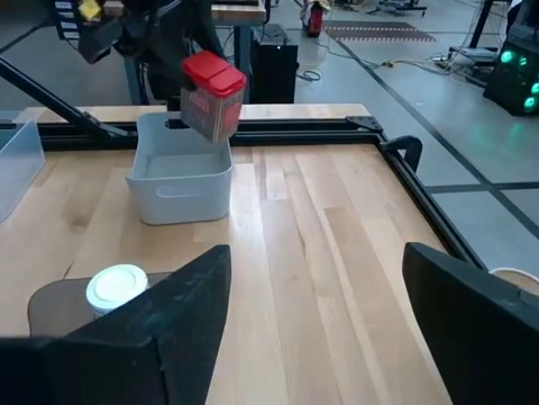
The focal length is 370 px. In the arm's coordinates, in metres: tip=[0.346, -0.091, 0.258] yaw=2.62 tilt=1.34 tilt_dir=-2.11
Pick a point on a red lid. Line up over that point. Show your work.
Red lid: at (209, 71)
Spot straight below the gripper: below the picture
Offset right in the picture ≈ -0.085 m
Offset up in the picture ≈ 0.323 m
Picture right, in the arm's axes = (cos(yaw), sin(yaw)) = (cos(2.62), sin(2.62)) = (-0.867, 0.498)
Picture up, in the arm's axes = (-sin(yaw), cos(yaw)) = (-0.498, -0.867)
Move = offset right × picture right + offset up × picture up = -0.085 × (-0.867, 0.498) + 0.323 × (-0.498, -0.867) = (-0.087, -0.322) m
Target = tip + move = (0.346, -0.091) + (-0.087, -0.322) = (0.259, -0.413) m
Distance to move = √((-0.087)² + (-0.322)²) = 0.334 m
Already lined up (within 0.02 m)? 0.334 ≥ 0.02, so no
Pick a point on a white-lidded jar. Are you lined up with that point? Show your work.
White-lidded jar: at (119, 282)
Spot straight below the gripper: below the picture
Offset right in the picture ≈ -0.125 m
Offset up in the picture ≈ 0.119 m
Picture right, in the arm's axes = (cos(yaw), sin(yaw)) = (cos(2.62), sin(2.62)) = (-0.867, 0.498)
Picture up, in the arm's axes = (-sin(yaw), cos(yaw)) = (-0.498, -0.867)
Move = offset right × picture right + offset up × picture up = -0.125 × (-0.867, 0.498) + 0.119 × (-0.498, -0.867) = (0.049, -0.165) m
Target = tip + move = (0.346, -0.091) + (0.049, -0.165) = (0.395, -0.256) m
Distance to move = √(0.049² + (-0.165)²) = 0.172 m
Lined up (within 0.02 m)? 0.172 ≥ 0.02, so no
